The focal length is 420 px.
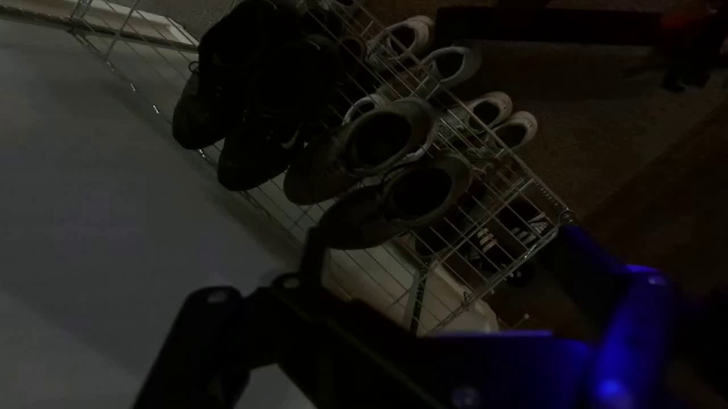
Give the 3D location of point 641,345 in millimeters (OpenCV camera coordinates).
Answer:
(55, 28, 84)

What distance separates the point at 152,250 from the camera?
295 millimetres

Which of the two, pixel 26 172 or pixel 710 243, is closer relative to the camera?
pixel 26 172

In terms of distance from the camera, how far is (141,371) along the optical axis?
0.759ft

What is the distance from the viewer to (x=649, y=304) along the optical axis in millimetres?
100

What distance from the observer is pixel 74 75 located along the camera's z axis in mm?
370

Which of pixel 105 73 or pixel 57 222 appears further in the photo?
pixel 105 73

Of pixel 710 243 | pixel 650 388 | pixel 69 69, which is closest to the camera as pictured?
pixel 650 388

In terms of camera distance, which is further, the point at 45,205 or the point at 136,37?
the point at 136,37

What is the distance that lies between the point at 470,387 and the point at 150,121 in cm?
41.8

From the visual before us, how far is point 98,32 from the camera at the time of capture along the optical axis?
0.435m

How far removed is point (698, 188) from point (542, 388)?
142.1cm

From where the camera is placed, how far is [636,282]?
11.8cm

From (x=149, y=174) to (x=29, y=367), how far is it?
18.2 centimetres

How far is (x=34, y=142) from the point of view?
0.289 meters

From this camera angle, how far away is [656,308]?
3.84 inches

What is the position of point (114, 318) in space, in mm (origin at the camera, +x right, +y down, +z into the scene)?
(-146, 65, 242)

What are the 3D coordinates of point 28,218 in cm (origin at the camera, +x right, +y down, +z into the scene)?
(-20.1, 0.8, 24.9)

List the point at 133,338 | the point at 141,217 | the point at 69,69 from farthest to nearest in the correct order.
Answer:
the point at 69,69
the point at 141,217
the point at 133,338

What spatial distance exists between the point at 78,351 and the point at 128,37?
38.7 cm

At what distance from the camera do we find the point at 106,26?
0.433 meters

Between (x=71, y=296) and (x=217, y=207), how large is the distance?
0.525ft

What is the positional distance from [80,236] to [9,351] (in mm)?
84
